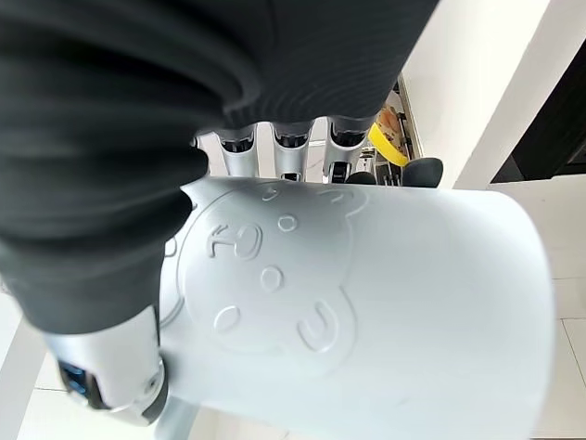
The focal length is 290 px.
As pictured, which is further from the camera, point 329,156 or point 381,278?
point 329,156

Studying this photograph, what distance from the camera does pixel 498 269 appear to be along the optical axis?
0.274 feet

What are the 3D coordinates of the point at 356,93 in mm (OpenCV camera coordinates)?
(18, -35, 85)

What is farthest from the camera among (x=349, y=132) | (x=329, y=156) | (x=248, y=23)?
(x=329, y=156)

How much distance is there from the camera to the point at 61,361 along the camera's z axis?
0.065m

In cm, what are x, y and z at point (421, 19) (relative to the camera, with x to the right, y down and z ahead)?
(2.7, -4.3, 6.6)

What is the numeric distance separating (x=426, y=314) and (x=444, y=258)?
1.7 cm

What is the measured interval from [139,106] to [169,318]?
2.52 inches

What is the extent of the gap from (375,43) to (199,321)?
0.285 feet

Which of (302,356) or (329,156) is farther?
(329,156)

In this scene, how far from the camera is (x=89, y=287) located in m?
0.058

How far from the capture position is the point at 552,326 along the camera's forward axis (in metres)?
0.077

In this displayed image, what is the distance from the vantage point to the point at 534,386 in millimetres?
73

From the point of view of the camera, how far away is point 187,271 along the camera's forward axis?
0.301ft

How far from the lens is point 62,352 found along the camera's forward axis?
0.062 m

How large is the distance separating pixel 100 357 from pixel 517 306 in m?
0.105

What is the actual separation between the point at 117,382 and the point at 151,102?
0.067 m

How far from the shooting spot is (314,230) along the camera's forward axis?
0.310ft

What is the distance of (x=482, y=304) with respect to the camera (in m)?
0.080

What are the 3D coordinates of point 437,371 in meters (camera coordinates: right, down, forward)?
(0.037, 0.039, 0.076)

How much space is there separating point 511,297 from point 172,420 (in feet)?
0.344

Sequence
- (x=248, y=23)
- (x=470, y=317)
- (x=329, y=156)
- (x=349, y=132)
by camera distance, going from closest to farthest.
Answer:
(x=248, y=23) → (x=470, y=317) → (x=349, y=132) → (x=329, y=156)
